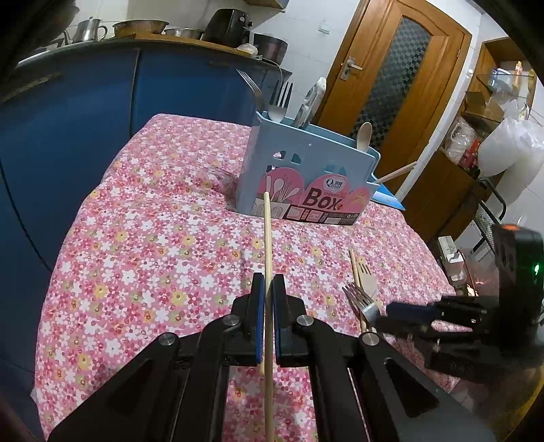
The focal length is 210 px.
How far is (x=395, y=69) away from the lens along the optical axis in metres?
0.919

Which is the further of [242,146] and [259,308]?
[242,146]

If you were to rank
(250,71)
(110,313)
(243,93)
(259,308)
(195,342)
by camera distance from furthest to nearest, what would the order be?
(243,93) → (250,71) → (110,313) → (259,308) → (195,342)

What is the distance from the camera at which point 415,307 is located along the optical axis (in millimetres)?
157

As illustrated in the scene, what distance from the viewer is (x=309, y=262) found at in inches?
8.65

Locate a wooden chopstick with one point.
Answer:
(267, 245)

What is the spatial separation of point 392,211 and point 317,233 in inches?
10.09

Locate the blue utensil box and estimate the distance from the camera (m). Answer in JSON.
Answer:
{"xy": [306, 180], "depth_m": 0.229}

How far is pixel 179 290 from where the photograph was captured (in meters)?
0.152

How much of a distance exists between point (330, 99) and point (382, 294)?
1.364 metres

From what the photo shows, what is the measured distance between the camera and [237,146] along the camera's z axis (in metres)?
0.377

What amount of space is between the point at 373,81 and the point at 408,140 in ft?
1.633

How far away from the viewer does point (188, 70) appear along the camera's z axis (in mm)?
498

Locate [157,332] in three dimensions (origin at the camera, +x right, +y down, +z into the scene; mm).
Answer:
(-83, 76, 122)

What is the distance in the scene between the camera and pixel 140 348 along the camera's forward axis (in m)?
0.107

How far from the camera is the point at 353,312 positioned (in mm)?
189

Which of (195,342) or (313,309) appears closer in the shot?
(195,342)

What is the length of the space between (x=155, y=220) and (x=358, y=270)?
0.774ft

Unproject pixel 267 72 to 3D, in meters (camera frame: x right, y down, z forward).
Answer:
(-0.022, -0.897, 0.972)
